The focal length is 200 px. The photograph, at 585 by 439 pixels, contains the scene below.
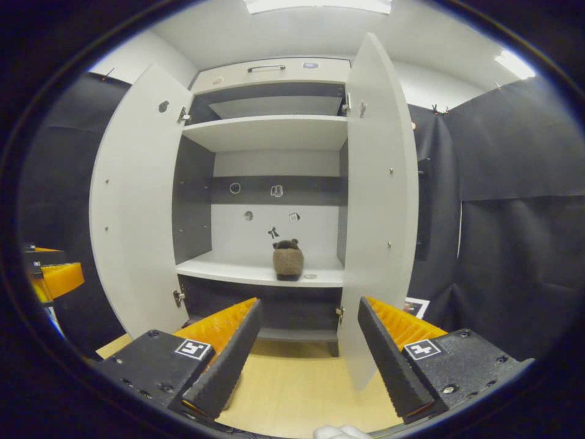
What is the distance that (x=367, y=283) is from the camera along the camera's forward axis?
27.3 cm

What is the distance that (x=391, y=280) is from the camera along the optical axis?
0.193 metres

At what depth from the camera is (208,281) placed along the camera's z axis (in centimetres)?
67.8

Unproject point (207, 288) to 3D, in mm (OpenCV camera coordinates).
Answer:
(-334, 298, 658)

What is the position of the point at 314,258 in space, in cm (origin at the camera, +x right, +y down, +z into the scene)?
(7.6, 15.5, 66.1)

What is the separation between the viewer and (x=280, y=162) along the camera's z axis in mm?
724

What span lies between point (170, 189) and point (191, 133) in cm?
20.1

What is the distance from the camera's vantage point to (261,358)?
45.4cm

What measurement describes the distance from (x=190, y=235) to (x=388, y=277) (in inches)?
23.18

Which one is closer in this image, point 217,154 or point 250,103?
point 250,103

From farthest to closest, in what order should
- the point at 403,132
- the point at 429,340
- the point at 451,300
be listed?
the point at 451,300
the point at 403,132
the point at 429,340

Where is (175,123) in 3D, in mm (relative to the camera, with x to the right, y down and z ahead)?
(-331, -300, 402)

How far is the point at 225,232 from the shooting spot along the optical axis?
74.9 cm

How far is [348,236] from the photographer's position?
399 millimetres

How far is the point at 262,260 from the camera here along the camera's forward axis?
63.9 centimetres

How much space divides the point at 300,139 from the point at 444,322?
5.002 ft

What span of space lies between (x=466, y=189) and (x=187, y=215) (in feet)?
4.503

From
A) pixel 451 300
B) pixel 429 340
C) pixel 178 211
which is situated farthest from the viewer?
pixel 451 300

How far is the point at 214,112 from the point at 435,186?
3.922ft

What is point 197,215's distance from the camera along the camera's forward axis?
630mm

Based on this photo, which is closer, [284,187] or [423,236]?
[284,187]

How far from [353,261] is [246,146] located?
572 mm

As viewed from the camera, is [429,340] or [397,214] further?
[397,214]
